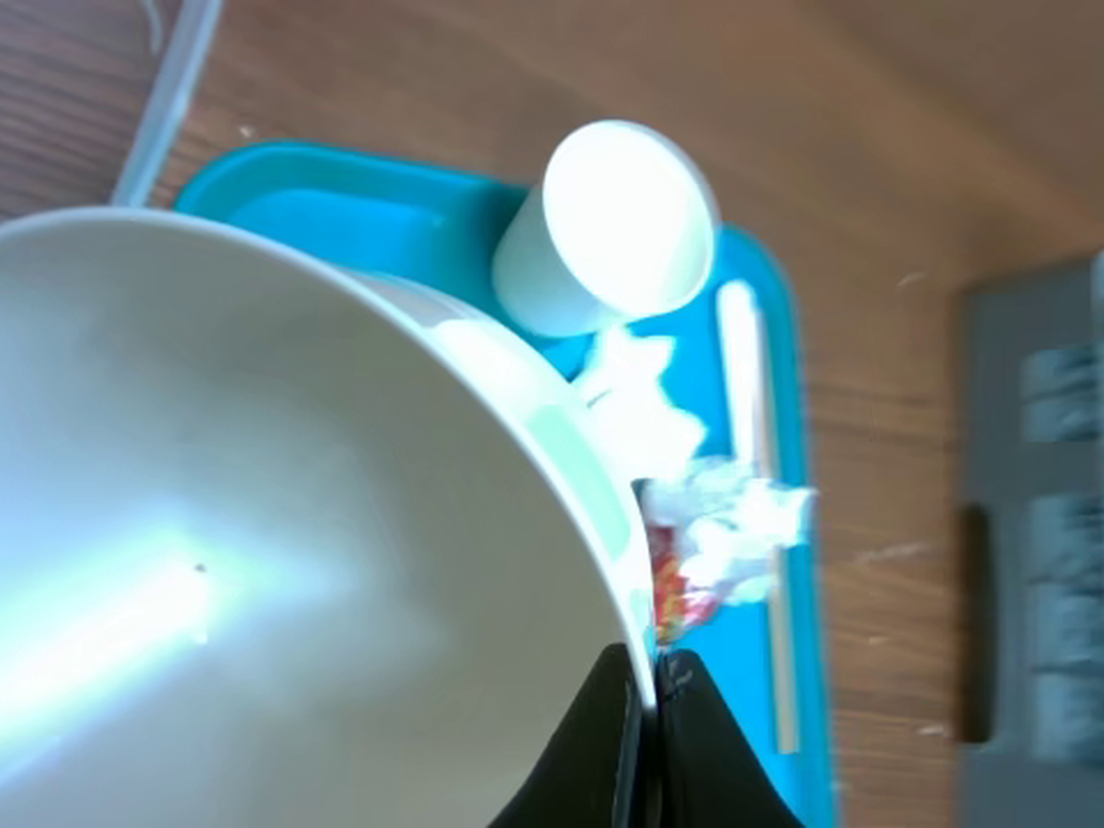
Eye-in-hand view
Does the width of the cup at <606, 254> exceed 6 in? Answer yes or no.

No.

